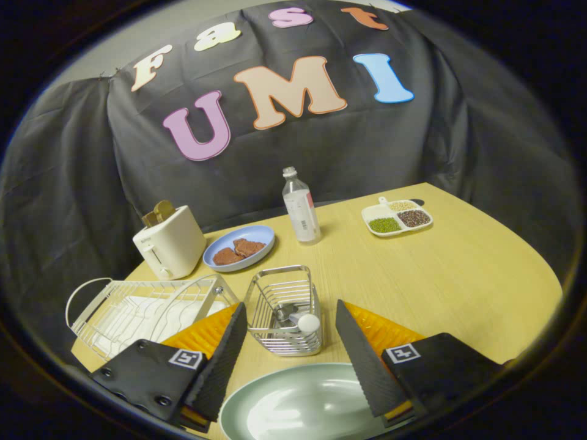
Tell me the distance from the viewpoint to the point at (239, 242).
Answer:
Looks like 21.8 in.
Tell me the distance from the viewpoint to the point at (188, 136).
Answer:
Looks like 28.6 in.
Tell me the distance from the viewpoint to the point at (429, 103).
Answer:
Looks like 21.0 in.
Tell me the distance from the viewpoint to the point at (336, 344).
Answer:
Looks like 8.4 in.
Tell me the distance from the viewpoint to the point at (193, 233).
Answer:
Looks like 22.7 in.
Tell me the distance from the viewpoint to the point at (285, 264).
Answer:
Looks like 16.8 in.
